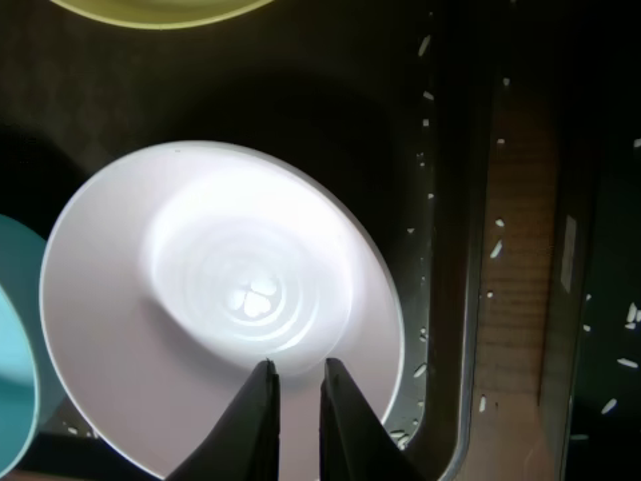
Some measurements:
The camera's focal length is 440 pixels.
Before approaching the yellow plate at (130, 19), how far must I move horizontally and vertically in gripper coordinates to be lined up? left: 5.8 cm and up: 7.8 cm
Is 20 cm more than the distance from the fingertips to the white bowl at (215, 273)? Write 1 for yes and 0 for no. 1
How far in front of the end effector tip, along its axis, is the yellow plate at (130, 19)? about 9.6 cm
